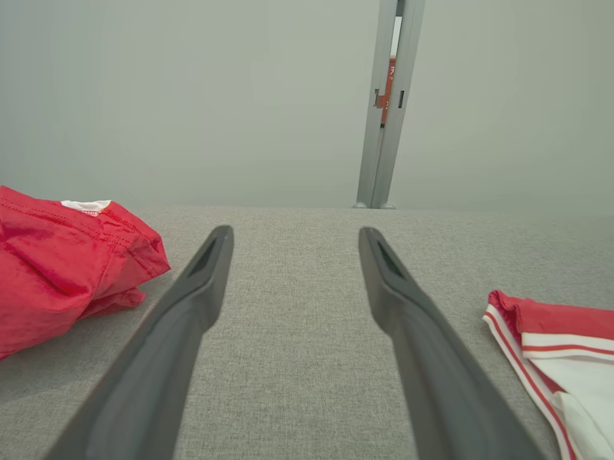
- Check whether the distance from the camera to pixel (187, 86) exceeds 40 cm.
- Yes
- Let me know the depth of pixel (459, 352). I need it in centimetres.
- 6.7 cm
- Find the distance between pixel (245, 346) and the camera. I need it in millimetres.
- 237 mm
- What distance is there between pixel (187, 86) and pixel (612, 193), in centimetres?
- 104.7 cm
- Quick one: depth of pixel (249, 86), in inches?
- 25.0 in
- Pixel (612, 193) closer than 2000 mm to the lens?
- Yes
